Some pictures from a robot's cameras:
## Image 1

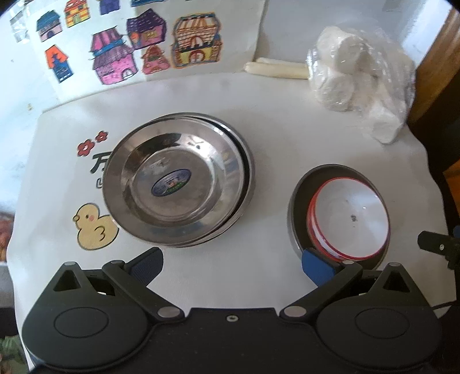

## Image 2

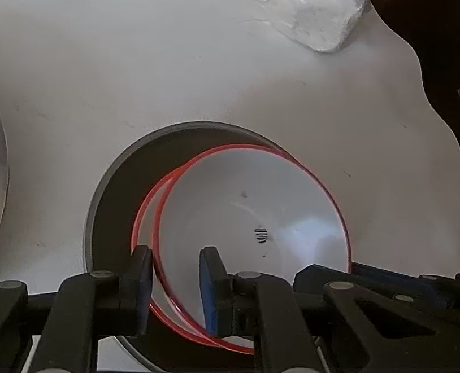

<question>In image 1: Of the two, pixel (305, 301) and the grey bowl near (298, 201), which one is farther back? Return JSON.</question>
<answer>{"estimate": "grey bowl near (298, 201)"}</answer>
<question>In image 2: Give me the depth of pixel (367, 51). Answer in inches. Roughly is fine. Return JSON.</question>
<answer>{"estimate_in": 15}</answer>
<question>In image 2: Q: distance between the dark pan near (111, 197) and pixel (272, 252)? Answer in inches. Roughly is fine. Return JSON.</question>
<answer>{"estimate_in": 3}</answer>
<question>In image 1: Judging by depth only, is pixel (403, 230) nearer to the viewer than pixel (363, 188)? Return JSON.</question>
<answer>{"estimate": false}</answer>
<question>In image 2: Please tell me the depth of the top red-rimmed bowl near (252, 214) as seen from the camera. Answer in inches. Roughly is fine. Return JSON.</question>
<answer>{"estimate_in": 8}</answer>
